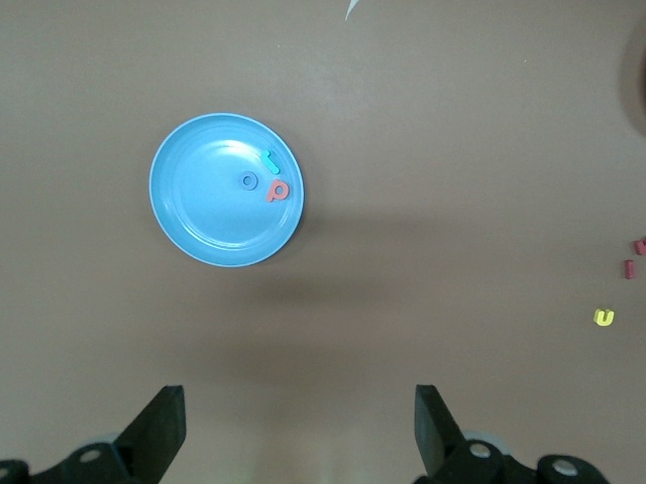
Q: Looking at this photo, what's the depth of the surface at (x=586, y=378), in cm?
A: ~60.6 cm
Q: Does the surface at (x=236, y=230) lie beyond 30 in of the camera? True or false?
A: False
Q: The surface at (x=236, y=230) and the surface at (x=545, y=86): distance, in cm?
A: ~44.3 cm
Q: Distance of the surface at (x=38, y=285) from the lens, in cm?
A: ~55.6 cm
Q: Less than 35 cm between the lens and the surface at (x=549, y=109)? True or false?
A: False
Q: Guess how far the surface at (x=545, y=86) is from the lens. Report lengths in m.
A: ~0.495 m
